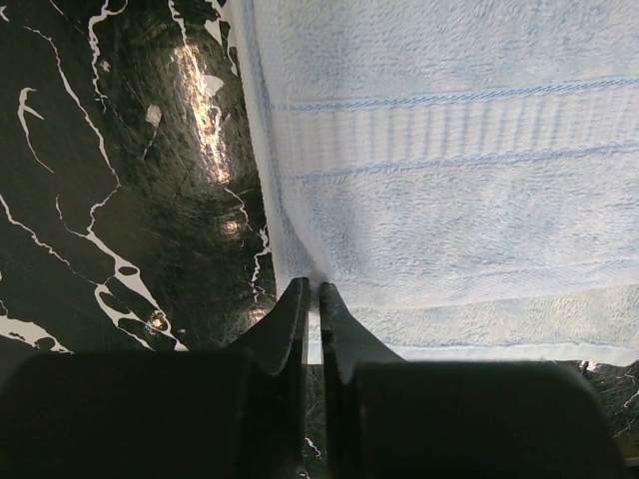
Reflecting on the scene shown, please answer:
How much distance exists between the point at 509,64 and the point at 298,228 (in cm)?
8.5

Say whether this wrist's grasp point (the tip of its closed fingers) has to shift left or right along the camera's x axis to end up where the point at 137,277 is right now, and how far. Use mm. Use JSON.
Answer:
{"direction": "left", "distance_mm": 73}

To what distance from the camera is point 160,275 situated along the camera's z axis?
0.520 ft

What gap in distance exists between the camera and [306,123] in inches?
4.80

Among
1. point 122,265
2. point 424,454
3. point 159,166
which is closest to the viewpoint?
point 424,454

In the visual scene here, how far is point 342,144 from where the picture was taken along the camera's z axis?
126 mm

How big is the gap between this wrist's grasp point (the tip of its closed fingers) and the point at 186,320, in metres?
0.064

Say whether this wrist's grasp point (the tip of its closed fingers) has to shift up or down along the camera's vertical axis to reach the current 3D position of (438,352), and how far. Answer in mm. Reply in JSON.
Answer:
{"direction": "down", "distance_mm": 33}

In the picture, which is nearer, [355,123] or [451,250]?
[355,123]

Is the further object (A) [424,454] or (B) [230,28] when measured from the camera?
(B) [230,28]

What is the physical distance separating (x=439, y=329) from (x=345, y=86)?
0.378 feet

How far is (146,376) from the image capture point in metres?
0.033

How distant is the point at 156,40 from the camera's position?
113 mm

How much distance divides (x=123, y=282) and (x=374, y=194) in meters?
0.108

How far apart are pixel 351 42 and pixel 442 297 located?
0.105 m

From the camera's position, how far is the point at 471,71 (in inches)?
4.44

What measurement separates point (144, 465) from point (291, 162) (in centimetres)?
10.8

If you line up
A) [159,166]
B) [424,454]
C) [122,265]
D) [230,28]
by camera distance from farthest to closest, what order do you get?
1. [122,265]
2. [159,166]
3. [230,28]
4. [424,454]

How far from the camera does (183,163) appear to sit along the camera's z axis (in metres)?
0.133

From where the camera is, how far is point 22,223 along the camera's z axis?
142 millimetres

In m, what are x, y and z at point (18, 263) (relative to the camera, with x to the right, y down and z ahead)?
(-0.119, 0.008, 0.152)

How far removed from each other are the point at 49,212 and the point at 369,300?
126mm

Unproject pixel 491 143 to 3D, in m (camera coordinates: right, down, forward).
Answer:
(0.055, -0.032, 0.126)

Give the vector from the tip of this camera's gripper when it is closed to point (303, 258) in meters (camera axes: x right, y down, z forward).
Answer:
(-0.005, -0.013, 0.003)

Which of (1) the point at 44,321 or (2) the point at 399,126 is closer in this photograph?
(2) the point at 399,126

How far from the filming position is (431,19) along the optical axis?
0.344 ft

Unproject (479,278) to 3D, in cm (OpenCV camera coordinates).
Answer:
(6.4, 1.4, 15.7)
